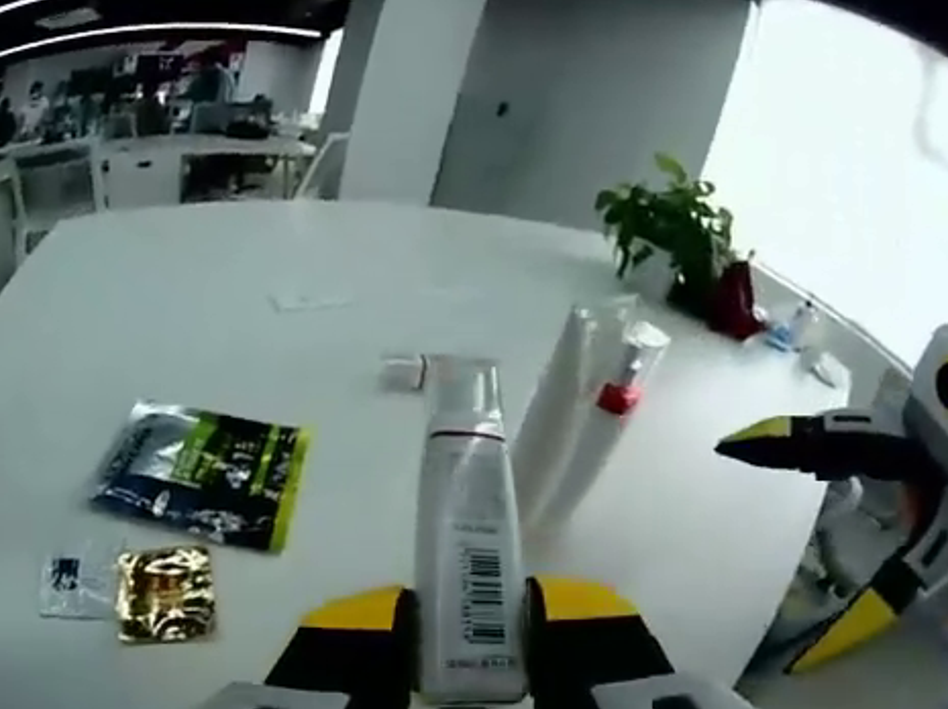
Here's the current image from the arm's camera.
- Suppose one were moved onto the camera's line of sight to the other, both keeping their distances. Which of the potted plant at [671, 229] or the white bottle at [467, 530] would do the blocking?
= the white bottle
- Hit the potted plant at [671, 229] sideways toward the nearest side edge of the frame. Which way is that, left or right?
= right
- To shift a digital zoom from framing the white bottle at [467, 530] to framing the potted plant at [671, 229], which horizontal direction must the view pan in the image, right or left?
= right
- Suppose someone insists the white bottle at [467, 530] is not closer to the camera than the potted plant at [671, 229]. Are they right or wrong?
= wrong
